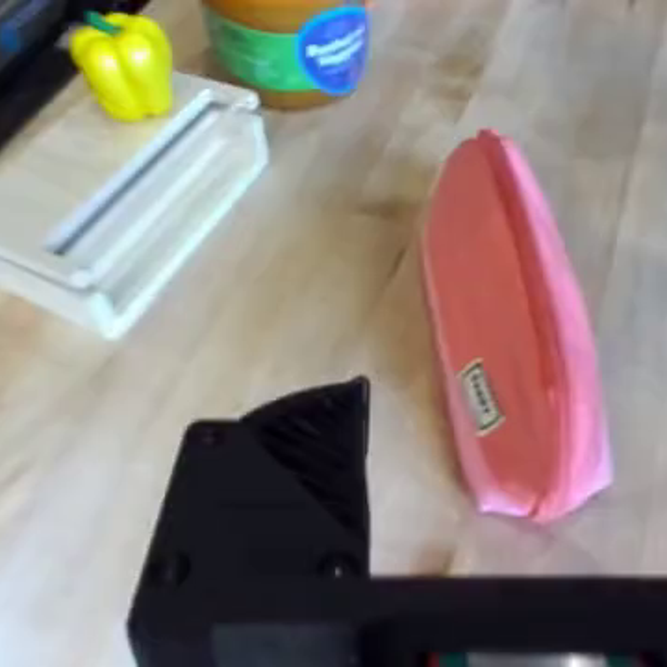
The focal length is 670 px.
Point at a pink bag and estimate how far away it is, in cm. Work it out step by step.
Position in the image: (514, 339)
Endpoints: (476, 137), (548, 520)
Apparent size = sqrt((548 - 476)^2 + (520 - 137)^2) = 390 px
True size: about 19.9 cm
Distance from the camera = focal length * true size / apparent size = 670 * 19.9 / 390 = 34.2 cm
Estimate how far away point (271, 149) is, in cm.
48.0
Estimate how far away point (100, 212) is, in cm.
41.8
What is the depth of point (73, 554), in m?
0.346
